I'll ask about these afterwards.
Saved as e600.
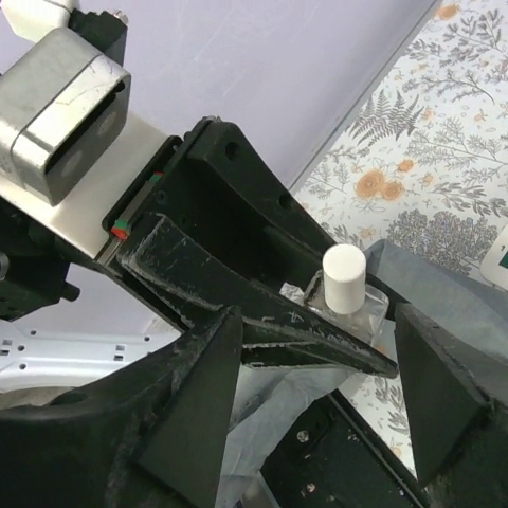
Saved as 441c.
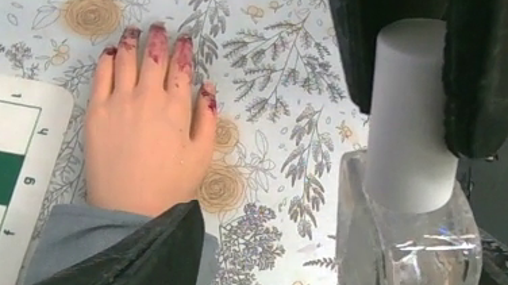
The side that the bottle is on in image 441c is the right.
